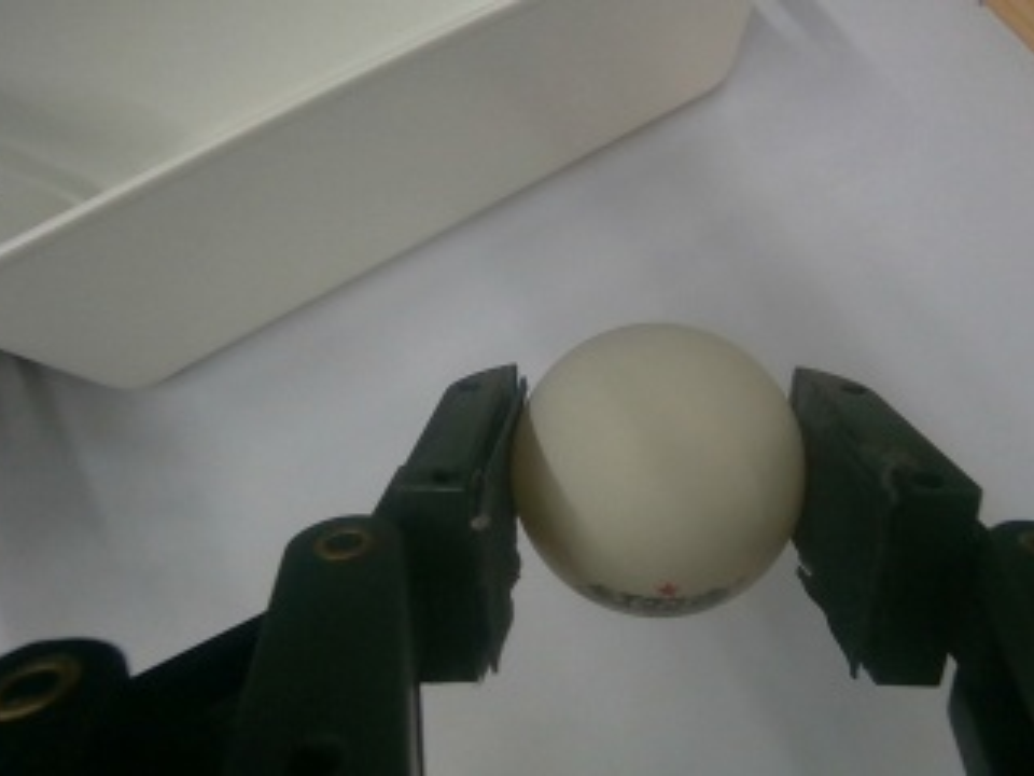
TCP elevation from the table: 13 cm
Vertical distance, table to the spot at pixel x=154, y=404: 0 cm
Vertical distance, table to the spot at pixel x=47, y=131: 3 cm
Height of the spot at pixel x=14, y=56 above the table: 6 cm
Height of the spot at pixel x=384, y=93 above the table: 9 cm
